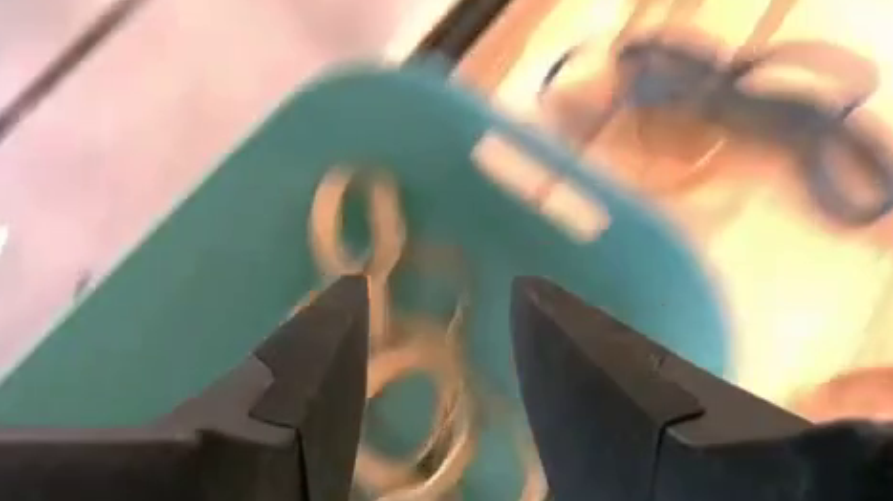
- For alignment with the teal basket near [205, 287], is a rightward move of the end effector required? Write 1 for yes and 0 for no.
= 0
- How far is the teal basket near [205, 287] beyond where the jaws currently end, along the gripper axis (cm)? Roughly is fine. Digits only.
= 15
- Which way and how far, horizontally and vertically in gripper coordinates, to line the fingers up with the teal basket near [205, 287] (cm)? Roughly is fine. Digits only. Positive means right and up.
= (-9, -8)
